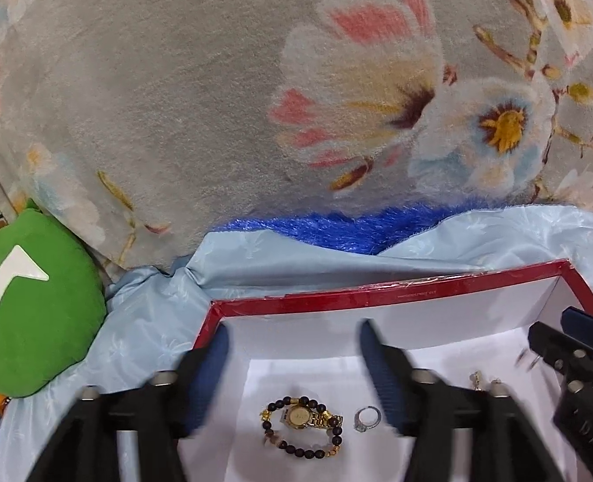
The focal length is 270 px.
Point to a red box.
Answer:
(380, 296)

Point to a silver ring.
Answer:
(366, 419)

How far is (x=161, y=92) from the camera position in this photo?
21.1 cm

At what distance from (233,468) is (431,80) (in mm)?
386

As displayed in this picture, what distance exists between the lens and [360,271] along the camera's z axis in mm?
236

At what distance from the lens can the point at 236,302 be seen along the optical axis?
0.678 ft

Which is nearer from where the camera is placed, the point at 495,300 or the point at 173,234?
the point at 495,300

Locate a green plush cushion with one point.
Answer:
(25, 303)

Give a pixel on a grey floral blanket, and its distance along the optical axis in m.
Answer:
(205, 101), 0.225 m

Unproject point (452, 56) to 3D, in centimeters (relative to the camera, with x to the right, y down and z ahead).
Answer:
(14.6, -17.4, 17.7)

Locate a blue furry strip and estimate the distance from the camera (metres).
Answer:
(327, 228), 0.316 metres

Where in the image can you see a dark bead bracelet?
(301, 421)

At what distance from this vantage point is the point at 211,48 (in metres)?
0.185

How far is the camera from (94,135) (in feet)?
0.748

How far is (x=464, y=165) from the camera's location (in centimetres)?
26.3

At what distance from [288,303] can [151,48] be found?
262mm

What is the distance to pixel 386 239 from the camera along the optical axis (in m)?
0.294

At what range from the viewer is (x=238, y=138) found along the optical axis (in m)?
0.257

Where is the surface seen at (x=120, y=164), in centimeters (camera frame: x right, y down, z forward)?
(-20.5, -9.2, 26.0)

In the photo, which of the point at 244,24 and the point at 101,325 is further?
the point at 101,325

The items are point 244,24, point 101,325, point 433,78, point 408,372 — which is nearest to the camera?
point 408,372

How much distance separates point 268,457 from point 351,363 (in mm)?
114

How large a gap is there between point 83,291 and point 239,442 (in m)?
0.323
